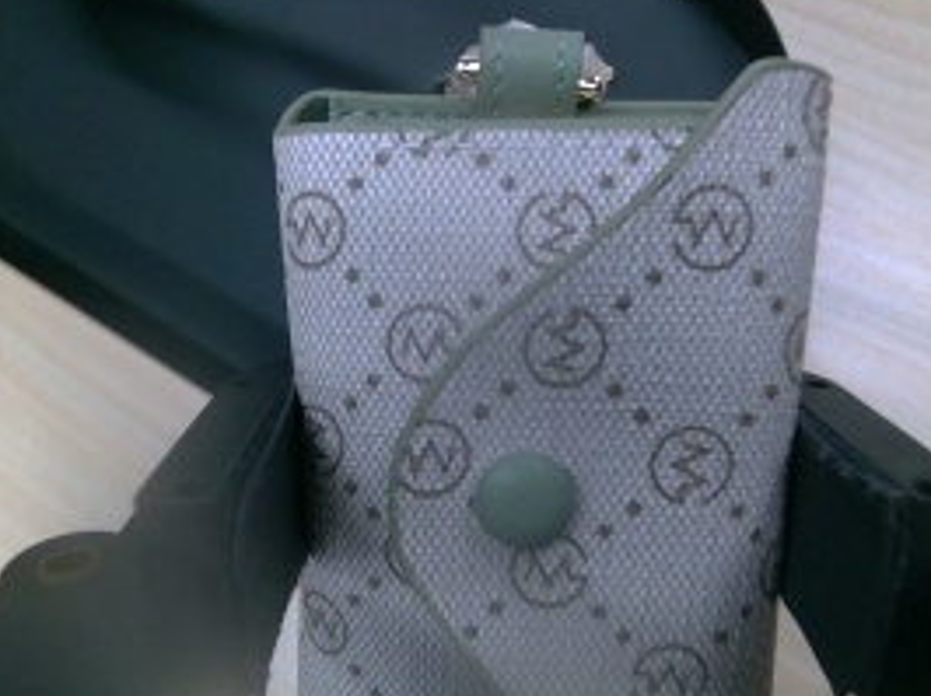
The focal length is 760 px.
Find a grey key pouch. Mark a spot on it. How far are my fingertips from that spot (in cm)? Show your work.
Where the fingertips would meet: pixel (513, 425), depth ≈ 11.2 cm
Grey key pouch: pixel (551, 253), depth ≈ 7.6 cm
Forward = object depth - fingertip depth = 7.6 - 11.2 = -3.6 cm
Right of the fingertips ≈ 0.1 cm
Down from the fingertips ≈ -2.0 cm
Straight-line distance = sqrt(forward^2 + right^2 + down^2) = sqrt((-3.6)^2 + 0.1^2 + (-2.0)^2) = 4.1 cm
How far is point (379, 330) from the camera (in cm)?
8.0
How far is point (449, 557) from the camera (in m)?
0.082
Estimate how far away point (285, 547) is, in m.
0.082
